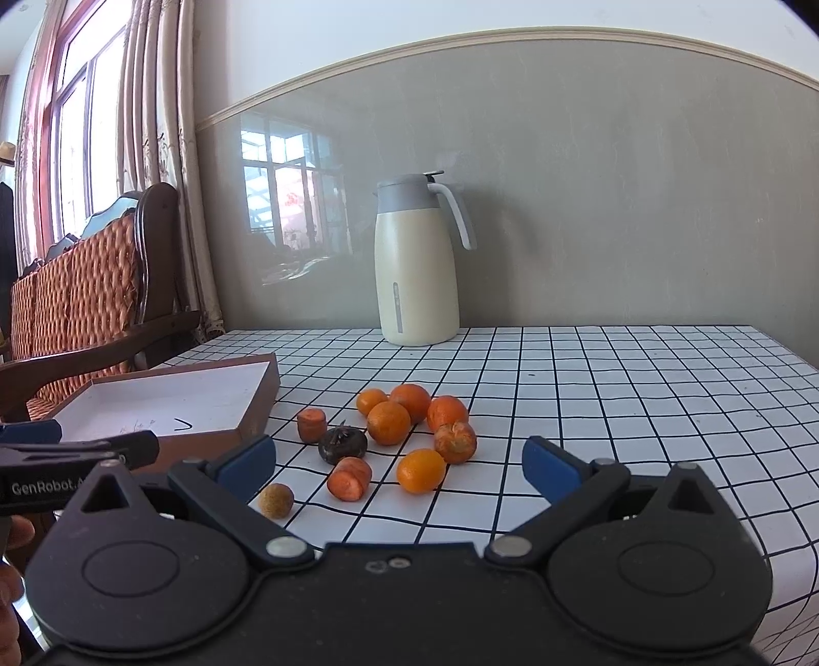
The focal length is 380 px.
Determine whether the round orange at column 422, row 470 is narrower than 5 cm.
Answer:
yes
